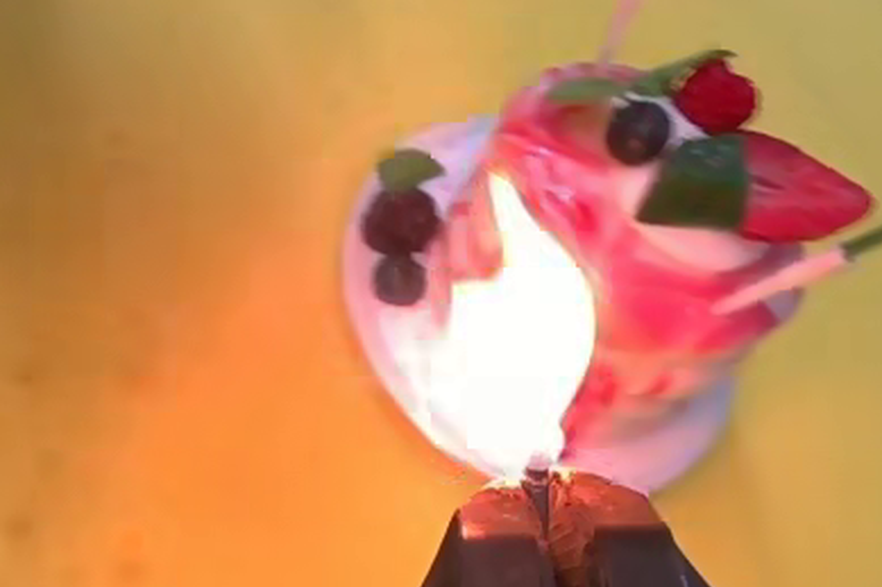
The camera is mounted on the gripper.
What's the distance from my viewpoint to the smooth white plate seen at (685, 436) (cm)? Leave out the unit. 25
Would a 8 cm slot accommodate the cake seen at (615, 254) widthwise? No.
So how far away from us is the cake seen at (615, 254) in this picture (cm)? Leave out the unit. 20
